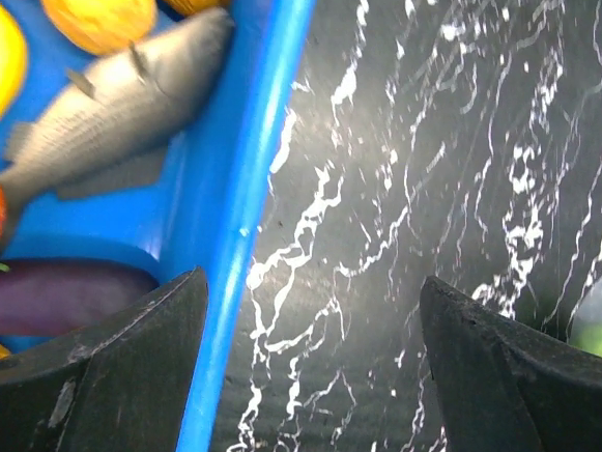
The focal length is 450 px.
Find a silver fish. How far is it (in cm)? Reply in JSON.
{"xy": [88, 152], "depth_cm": 27.2}
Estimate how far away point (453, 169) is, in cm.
38.5
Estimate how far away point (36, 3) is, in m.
0.267
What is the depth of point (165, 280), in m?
0.305
